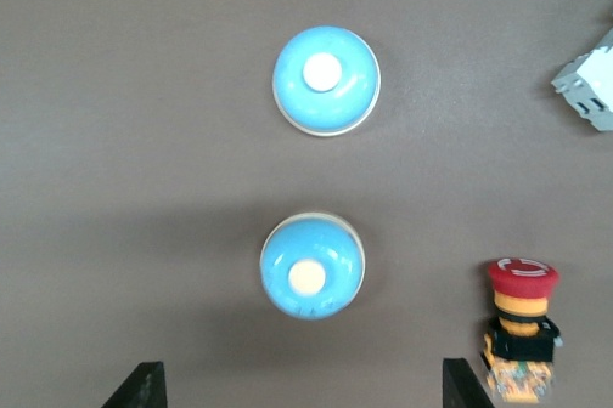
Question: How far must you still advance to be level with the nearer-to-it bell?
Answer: 99 mm

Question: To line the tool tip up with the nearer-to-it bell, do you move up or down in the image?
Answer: up

